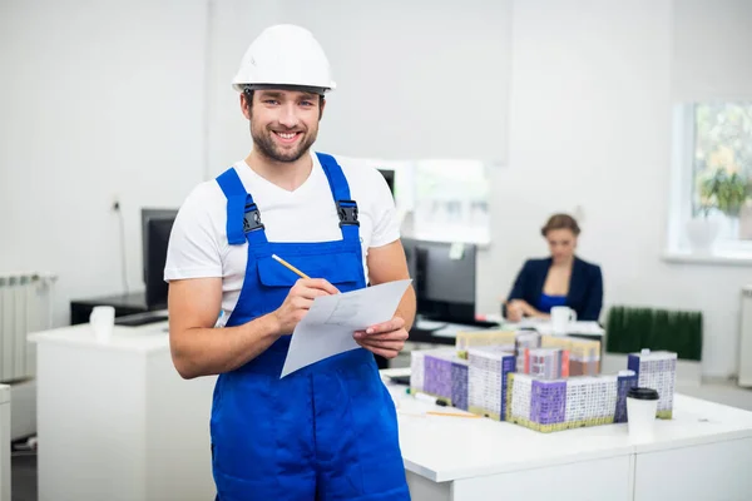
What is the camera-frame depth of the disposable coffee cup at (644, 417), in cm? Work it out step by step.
Edges: (642, 387), (640, 442)
Real span across the view ≈ 14.5 cm
Apparent span = √((642 − 640)² + (442 − 387)²) = 55 px
Focal length ≈ 910 px
Depth = focal length × real span ÷ apparent span = 910 × 14.5 ÷ 55 = 239.9 cm
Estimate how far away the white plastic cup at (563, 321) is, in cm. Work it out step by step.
Edges: (562, 306), (562, 333)
Real span across the view ≈ 12.7 cm
Apparent span = 333 − 306 = 27 px
Depth = focal length × real span ÷ apparent span = 910 × 12.7 ÷ 27 = 428.0 cm
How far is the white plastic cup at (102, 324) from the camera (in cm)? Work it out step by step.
Edges: (102, 305), (102, 342)
Real span across the view ≈ 14.2 cm
Apparent span = 342 − 305 = 37 px
Depth = focal length × real span ÷ apparent span = 910 × 14.2 ÷ 37 = 349.2 cm
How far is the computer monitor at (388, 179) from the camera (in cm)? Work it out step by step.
Edges: (380, 168), (395, 195)
Real span across the view ≈ 13.9 cm
Apparent span = √((395 − 380)² + (195 − 168)²) = 31 px
Depth = focal length × real span ÷ apparent span = 910 × 13.9 ÷ 31 = 408.0 cm
